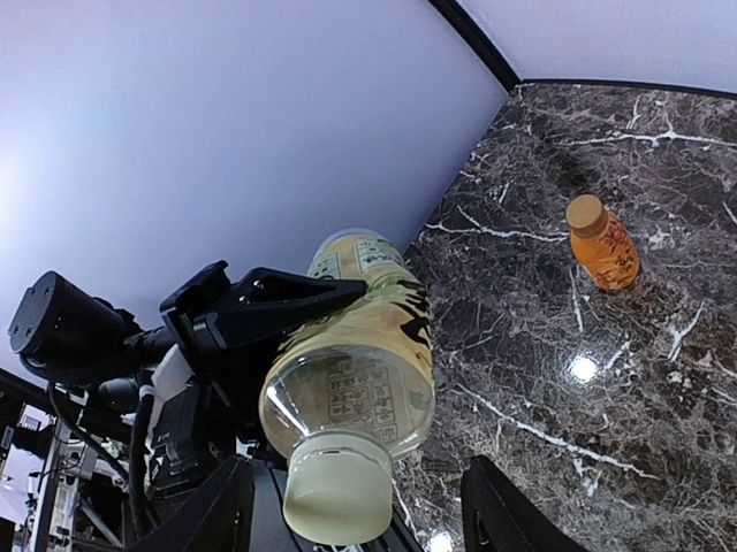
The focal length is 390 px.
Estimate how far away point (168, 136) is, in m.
0.516
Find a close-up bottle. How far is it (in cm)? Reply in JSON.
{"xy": [347, 405], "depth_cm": 12.3}
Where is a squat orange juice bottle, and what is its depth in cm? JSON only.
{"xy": [602, 246], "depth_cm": 32.9}
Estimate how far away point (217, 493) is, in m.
0.071
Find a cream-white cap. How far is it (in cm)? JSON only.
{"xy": [339, 482], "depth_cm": 9.2}
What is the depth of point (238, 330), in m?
0.185
